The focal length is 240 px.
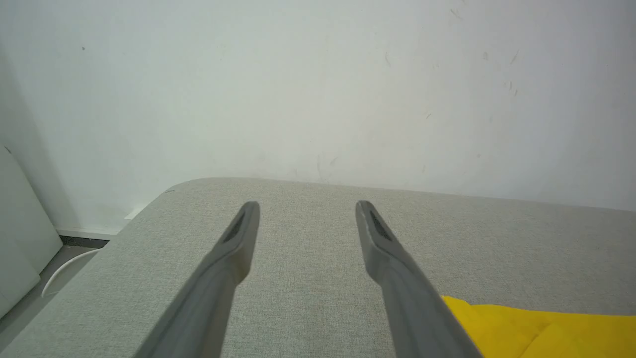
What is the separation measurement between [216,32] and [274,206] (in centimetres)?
36.1

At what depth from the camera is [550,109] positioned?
1.784 ft

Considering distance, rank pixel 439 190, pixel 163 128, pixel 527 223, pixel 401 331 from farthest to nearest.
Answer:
1. pixel 439 190
2. pixel 163 128
3. pixel 527 223
4. pixel 401 331

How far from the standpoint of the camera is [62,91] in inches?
20.46

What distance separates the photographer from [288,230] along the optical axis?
32.5 cm

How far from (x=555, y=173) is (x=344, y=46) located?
0.66 metres

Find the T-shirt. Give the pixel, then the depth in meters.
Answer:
(537, 332), 0.203 meters

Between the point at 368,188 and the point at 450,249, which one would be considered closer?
the point at 450,249

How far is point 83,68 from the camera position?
49.7cm

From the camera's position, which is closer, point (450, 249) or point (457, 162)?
point (450, 249)

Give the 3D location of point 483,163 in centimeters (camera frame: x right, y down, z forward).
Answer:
(42.6, -2.1, 61.5)

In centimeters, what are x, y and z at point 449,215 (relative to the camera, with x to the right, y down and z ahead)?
(20.2, 6.5, 36.6)

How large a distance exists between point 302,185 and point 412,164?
12.52 inches

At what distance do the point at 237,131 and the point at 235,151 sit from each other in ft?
0.18

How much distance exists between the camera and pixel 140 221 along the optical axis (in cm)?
34.6

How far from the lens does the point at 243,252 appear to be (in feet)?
0.27

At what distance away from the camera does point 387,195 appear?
1.372 feet

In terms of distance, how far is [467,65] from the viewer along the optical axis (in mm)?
499
